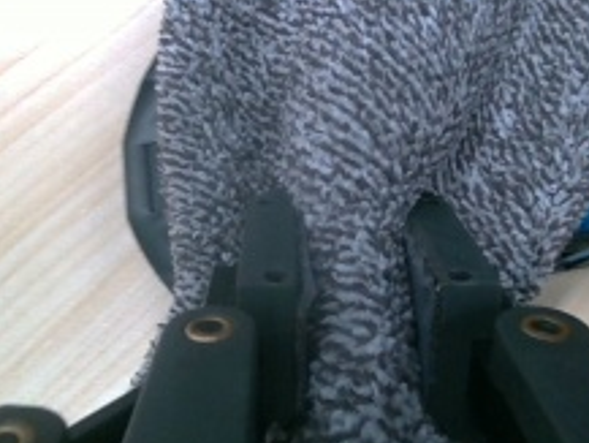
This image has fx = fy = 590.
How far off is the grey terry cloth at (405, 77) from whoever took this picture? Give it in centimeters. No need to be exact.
9 centimeters, roughly.
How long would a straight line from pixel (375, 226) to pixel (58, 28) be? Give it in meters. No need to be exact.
Close to 0.15 meters.
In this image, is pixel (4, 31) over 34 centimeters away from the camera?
no
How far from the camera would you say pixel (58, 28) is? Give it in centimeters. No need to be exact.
Around 19 centimeters.
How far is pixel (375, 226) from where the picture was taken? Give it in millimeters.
Maybe 87 millimeters.
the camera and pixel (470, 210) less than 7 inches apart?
yes
